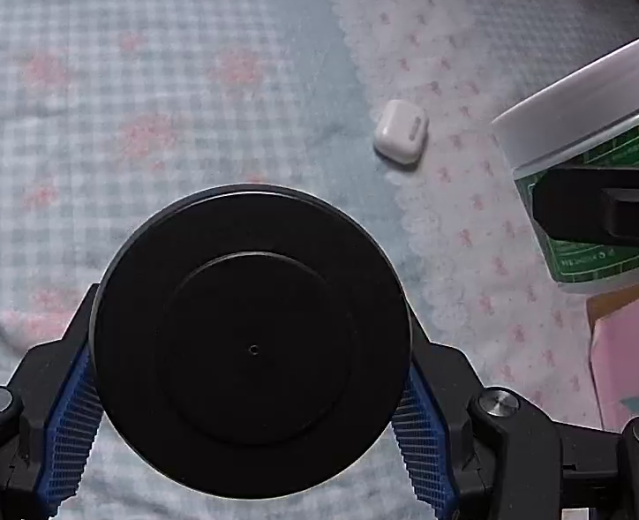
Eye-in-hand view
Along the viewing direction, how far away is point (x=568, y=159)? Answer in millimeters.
~126 millimeters
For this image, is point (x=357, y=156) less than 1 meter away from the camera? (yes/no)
Yes
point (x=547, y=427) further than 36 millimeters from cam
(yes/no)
Yes
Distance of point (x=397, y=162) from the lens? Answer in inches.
~18.5 inches
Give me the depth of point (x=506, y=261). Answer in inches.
~18.4 inches
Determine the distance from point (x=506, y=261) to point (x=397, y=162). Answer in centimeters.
~13.3 centimeters
